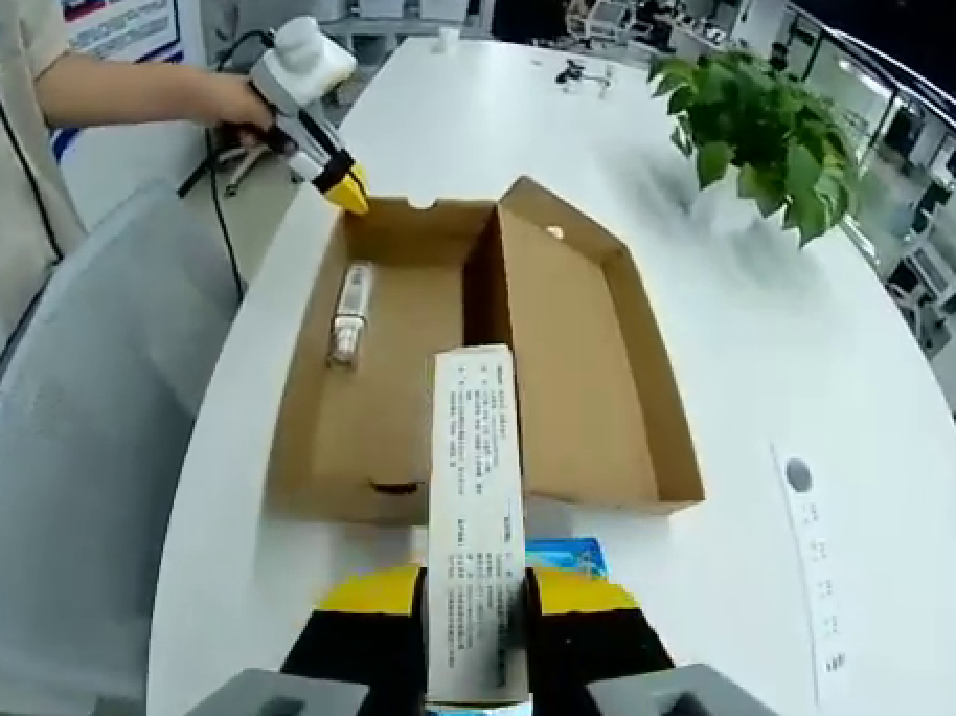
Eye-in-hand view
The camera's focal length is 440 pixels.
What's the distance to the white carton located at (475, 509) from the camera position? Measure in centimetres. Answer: 13 cm
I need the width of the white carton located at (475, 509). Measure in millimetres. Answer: 28 mm
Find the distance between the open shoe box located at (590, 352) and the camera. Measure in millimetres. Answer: 377 mm
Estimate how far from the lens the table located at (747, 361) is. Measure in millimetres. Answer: 457 mm
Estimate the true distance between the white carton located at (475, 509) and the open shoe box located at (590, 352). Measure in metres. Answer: 0.28 m
